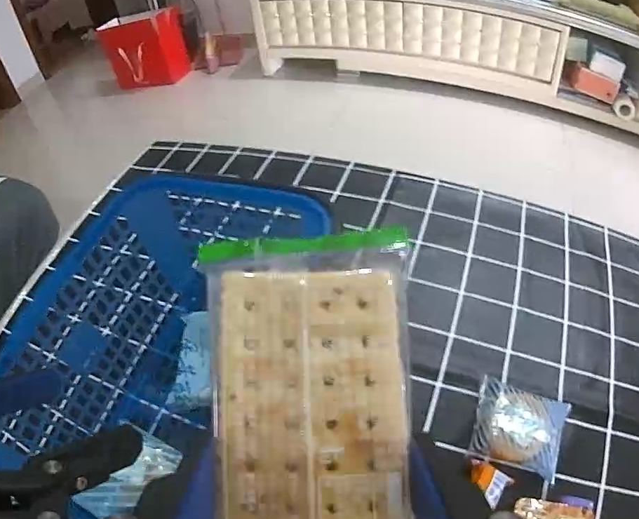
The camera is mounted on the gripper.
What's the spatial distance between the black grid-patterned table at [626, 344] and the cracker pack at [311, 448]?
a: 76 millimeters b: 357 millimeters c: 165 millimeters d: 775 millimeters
b
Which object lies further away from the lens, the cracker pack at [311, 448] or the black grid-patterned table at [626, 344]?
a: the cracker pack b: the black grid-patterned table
b
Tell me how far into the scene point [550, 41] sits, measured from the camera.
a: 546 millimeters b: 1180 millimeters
b
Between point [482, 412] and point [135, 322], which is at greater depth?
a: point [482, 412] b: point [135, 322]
b
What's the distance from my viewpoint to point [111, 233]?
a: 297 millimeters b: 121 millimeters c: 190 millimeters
a
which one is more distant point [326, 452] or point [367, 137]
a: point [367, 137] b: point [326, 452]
a
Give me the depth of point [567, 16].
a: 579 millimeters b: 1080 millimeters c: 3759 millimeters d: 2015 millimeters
b
